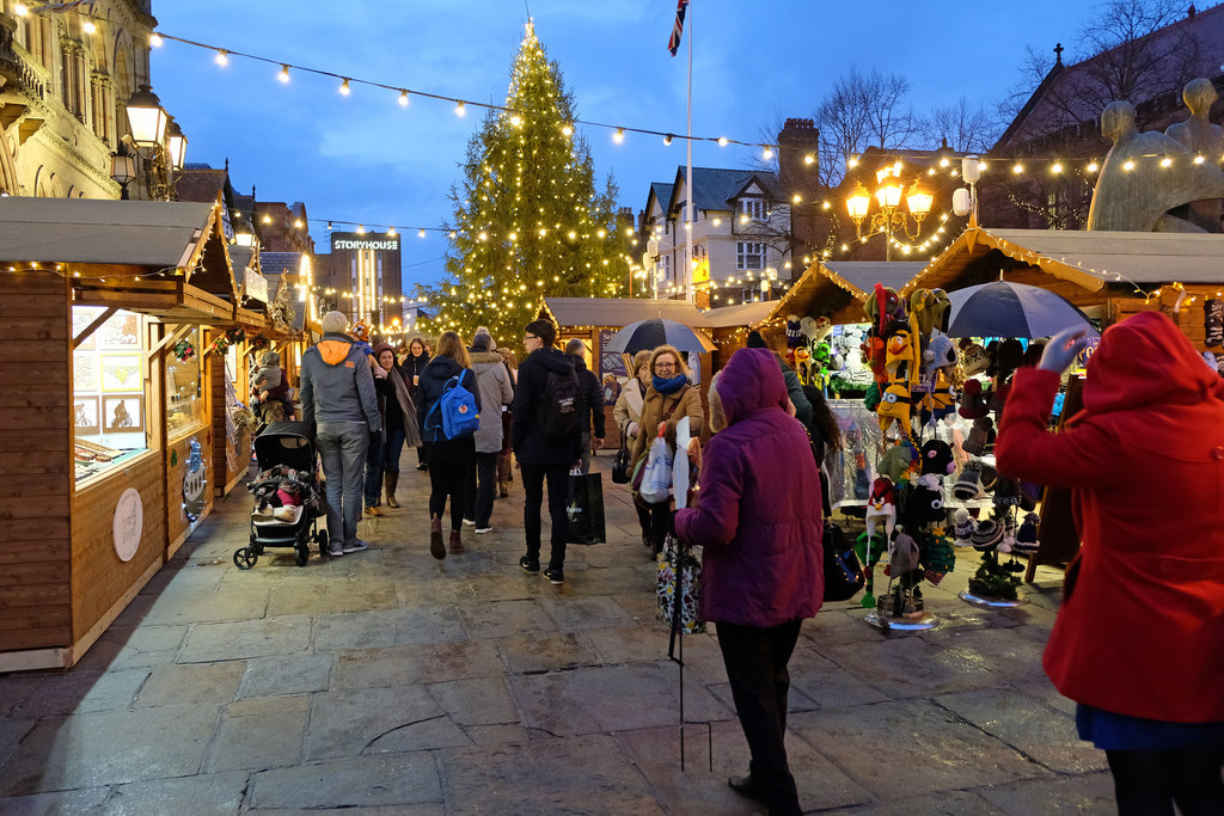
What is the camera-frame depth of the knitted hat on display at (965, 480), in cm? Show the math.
Edges: (978, 461), (961, 500)
Physical span across the view: about 32.1 cm
Apparent span = sqrt((978 - 961)^2 + (500 - 461)^2) = 43 px
Focal length: about 880 px
Distance from the camera = focal length * physical span / apparent span = 880 * 32.1 / 43 = 656.9 cm
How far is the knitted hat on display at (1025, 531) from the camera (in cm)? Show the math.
Edges: (1034, 512), (1023, 556)
Physical span across the view: about 36.4 cm
Apparent span = sqrt((1034 - 1023)^2 + (556 - 512)^2) = 45 px
Distance from the camera = focal length * physical span / apparent span = 880 * 36.4 / 45 = 711.8 cm
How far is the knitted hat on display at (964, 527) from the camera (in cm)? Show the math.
Edges: (963, 508), (964, 546)
Physical span across the view: about 27.8 cm
Apparent span = sqrt((964 - 963)^2 + (546 - 508)^2) = 38 px
Distance from the camera = focal length * physical span / apparent span = 880 * 27.8 / 38 = 643.8 cm
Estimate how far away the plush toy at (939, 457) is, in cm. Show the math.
Edges: (937, 439), (937, 474)
Physical span across the view: about 22.3 cm
Apparent span = 474 - 439 = 35 px
Distance from the camera = focal length * physical span / apparent span = 880 * 22.3 / 35 = 560.7 cm
